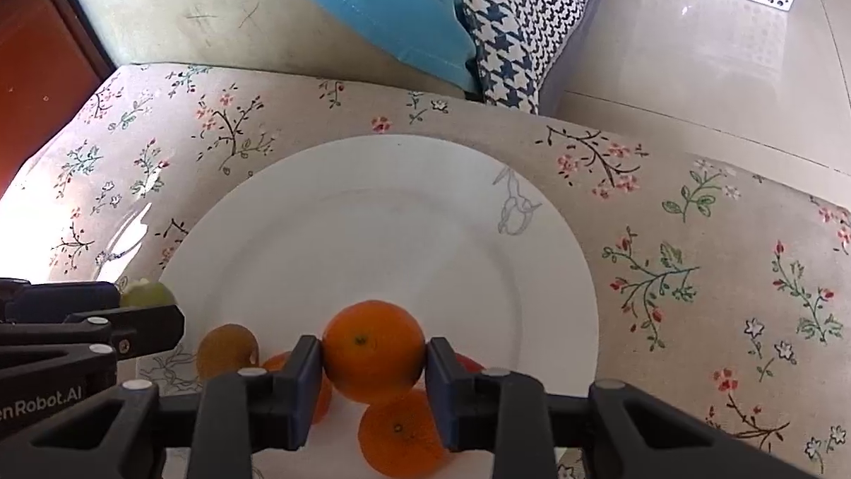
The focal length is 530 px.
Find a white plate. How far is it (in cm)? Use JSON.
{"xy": [431, 227], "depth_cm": 24.1}
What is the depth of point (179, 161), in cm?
32.4
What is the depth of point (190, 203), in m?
0.298
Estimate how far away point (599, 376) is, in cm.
18.9
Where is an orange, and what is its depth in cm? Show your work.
Pixel: (371, 345)
Edges: (373, 300), (373, 403)
Apparent size = 403 - 300 = 103 px
Real size ≈ 2.8 cm
Distance from the camera = focal length · real size / apparent size = 530 · 2.8 / 103 = 14.4 cm
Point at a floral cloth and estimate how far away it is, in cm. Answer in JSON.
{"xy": [740, 291], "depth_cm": 19.0}
